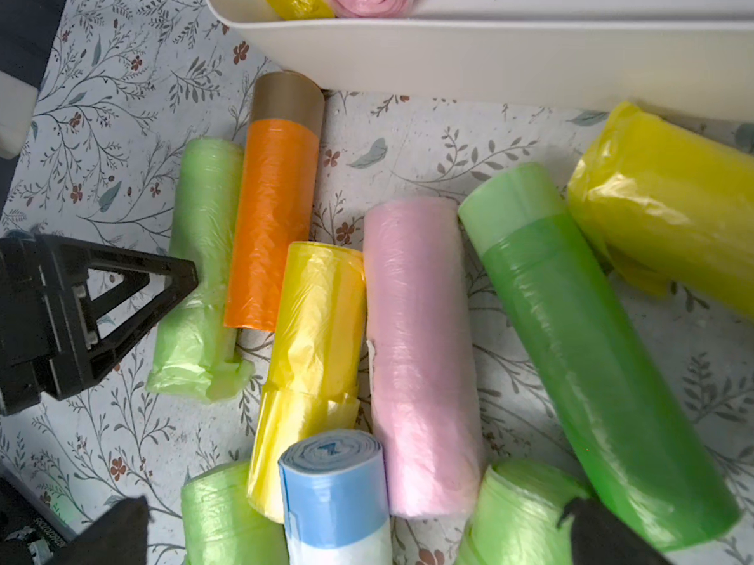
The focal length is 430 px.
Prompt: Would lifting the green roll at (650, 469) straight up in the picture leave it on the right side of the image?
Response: Yes.

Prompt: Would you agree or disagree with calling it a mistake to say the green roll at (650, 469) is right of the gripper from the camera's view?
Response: Disagree.

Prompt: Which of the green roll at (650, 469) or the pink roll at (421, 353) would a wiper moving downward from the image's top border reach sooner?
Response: The pink roll.

